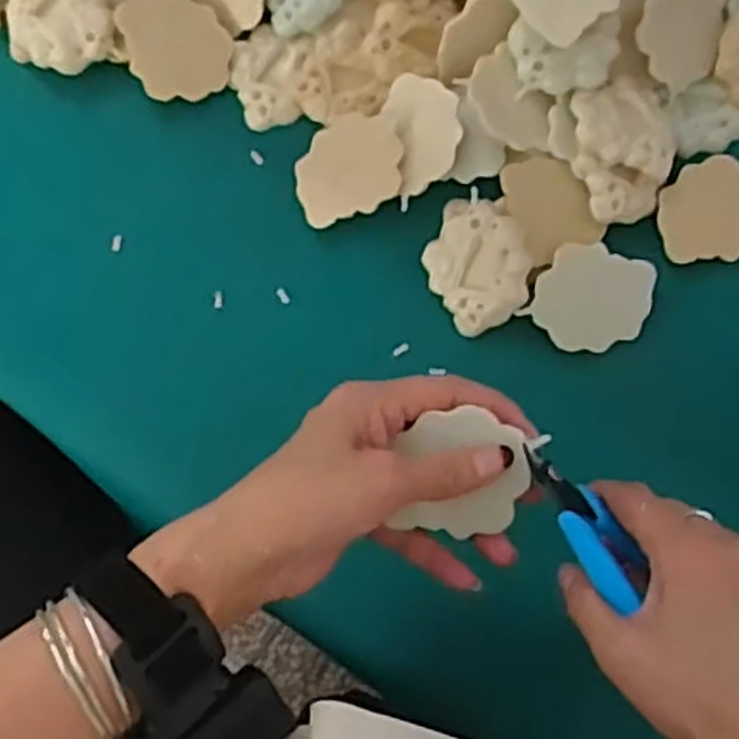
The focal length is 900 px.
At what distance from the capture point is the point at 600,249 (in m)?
0.488

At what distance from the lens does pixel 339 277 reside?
50.6cm

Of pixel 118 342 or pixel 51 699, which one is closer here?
pixel 51 699

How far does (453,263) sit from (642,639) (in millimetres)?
234

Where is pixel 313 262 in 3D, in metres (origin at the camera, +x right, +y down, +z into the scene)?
(-0.032, -0.060, 0.509)

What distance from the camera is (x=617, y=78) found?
50.1cm

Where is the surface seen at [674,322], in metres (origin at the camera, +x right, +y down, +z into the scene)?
(0.167, -0.026, 0.497)

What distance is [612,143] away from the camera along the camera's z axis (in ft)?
1.604

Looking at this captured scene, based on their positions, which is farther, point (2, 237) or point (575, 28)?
point (2, 237)

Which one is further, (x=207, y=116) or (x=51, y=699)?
(x=207, y=116)

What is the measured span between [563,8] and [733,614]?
0.316m

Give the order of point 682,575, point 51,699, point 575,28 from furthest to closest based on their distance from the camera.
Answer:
point 575,28 > point 682,575 > point 51,699

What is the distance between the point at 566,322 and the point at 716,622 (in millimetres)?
202

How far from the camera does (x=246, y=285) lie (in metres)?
0.512

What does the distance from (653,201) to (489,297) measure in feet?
0.348

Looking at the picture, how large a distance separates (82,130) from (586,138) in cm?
28.9

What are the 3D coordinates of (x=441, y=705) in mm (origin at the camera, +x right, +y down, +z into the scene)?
(39, 180, 479)

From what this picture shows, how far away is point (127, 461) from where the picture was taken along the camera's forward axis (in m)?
0.514

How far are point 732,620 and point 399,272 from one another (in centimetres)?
25.7

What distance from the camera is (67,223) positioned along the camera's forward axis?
529mm

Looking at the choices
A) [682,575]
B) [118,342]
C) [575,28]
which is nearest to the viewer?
[682,575]

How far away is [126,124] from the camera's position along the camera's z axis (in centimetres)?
53.1

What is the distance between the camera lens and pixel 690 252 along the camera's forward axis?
49.9cm
